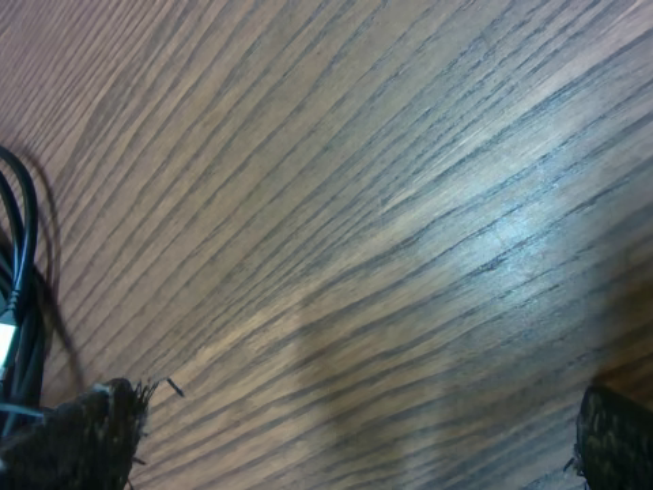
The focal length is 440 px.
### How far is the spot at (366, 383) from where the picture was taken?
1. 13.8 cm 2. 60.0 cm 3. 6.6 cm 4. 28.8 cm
1.

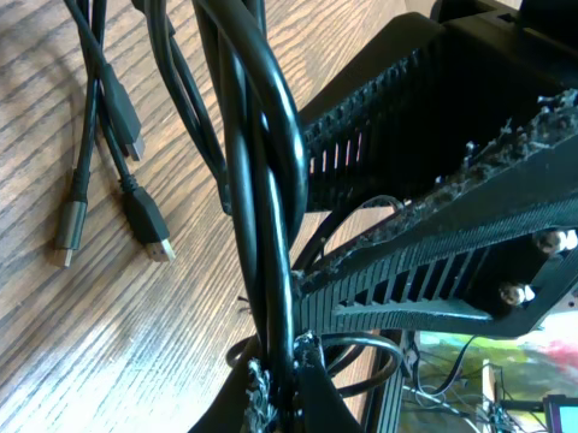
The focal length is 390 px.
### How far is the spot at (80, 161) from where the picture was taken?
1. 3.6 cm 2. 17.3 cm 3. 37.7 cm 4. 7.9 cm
2.

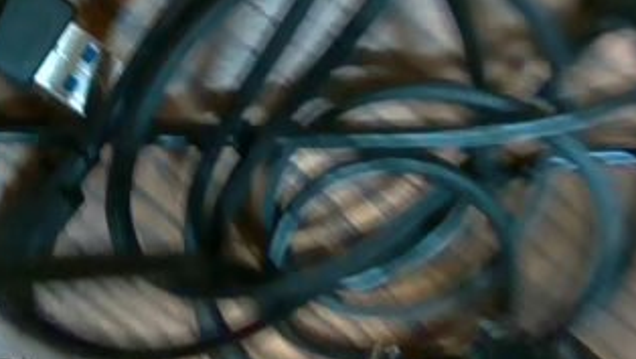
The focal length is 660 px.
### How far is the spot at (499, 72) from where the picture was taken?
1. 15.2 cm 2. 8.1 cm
1.

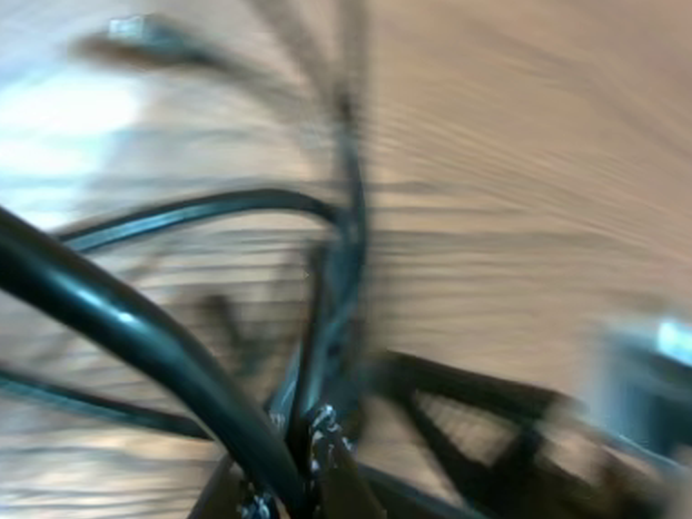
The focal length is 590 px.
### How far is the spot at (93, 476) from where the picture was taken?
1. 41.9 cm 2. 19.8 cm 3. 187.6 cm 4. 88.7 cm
2.

